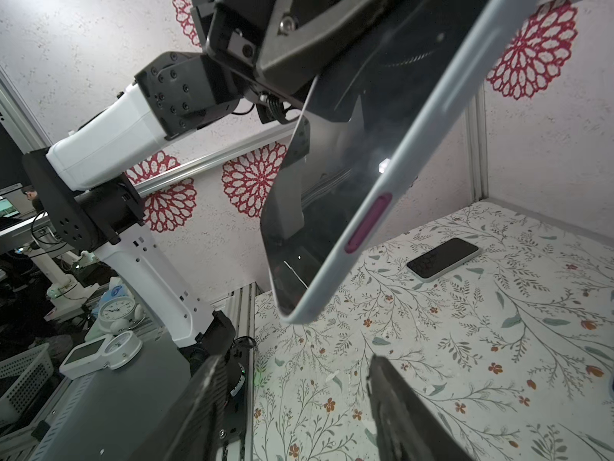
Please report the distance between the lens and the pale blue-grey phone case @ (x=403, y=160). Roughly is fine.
7 cm.
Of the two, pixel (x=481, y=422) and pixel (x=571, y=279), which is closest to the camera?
Pixel (x=481, y=422).
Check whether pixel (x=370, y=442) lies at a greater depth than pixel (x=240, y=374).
No.
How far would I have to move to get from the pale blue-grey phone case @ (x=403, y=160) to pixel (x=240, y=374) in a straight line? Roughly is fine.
53 cm.
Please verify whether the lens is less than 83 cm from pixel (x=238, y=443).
Yes.
